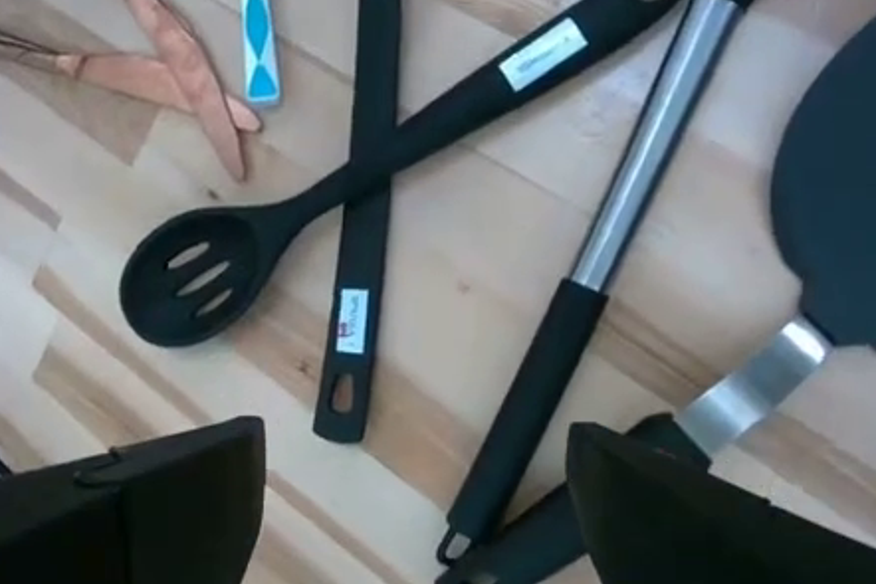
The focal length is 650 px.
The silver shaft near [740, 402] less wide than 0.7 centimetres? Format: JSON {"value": false}
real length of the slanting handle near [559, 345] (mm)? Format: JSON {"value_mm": 130}
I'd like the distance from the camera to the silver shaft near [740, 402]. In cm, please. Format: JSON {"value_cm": 22}
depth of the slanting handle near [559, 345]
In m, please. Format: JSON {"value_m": 0.24}
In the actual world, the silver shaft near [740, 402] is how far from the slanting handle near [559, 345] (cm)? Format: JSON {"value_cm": 6}
